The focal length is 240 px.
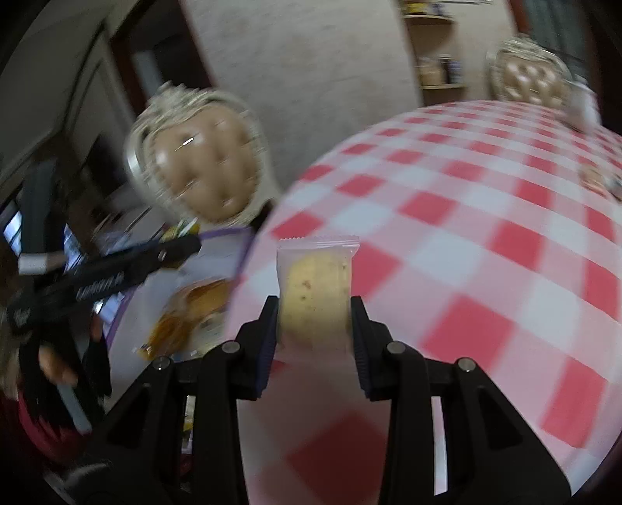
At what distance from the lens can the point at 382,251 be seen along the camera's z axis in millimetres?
214

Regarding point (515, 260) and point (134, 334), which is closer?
point (515, 260)

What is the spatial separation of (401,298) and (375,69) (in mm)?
1012

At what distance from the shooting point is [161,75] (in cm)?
148.7

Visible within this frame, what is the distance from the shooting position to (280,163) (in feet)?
4.27

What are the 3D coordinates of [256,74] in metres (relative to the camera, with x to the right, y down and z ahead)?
(-0.288, -0.841, 0.961)

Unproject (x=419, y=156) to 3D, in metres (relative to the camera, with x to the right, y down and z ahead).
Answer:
(0.169, -0.138, 0.341)

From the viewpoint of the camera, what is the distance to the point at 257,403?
13.5 cm

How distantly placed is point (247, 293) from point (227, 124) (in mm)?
700

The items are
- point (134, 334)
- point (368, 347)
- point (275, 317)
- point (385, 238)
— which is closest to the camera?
point (368, 347)

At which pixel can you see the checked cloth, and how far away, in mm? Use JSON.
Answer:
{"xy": [467, 240], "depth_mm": 188}

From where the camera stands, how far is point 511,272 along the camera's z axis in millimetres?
146

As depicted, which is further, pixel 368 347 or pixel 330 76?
pixel 330 76

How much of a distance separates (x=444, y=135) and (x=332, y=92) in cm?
73.9

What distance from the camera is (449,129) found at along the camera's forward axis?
16.21 inches

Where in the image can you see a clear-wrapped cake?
(315, 299)

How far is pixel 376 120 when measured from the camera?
957mm

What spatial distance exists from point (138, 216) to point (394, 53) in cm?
239.3

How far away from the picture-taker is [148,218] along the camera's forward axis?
192.8cm
